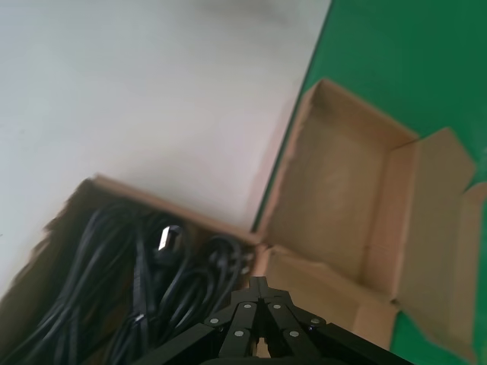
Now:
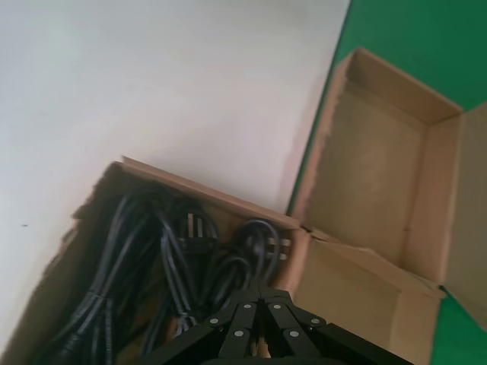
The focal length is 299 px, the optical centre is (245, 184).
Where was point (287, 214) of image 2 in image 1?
[252, 230]
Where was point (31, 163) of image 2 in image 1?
[8, 177]
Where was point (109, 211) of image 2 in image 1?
[82, 224]
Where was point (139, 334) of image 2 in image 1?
[104, 343]
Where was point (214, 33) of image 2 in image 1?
[191, 61]
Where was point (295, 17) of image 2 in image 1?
[267, 48]
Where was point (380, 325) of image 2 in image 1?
hidden
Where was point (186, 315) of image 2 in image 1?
[151, 324]
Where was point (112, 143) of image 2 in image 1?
[88, 160]
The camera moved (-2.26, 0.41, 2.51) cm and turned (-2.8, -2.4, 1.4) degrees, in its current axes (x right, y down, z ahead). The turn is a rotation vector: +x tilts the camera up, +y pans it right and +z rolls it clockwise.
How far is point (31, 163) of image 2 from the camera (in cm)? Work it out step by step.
Same point in image 1: (8, 177)
Lens distortion: small
Without the rotation = (8, 177) rotated by (2.8, 2.4, -1.4) degrees = (27, 168)
Shift in y = 168 - 163 = 5 px, too small to triangulate
Depth by eye ~ 27.7 cm
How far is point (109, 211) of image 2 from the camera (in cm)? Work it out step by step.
Same point in image 1: (82, 224)
Lens distortion: small
Without the rotation = (82, 224) rotated by (2.8, 2.4, -1.4) degrees = (100, 212)
Shift in x = 100 - 109 = -9 px, too small to triangulate
Depth by eye ~ 28.1 cm
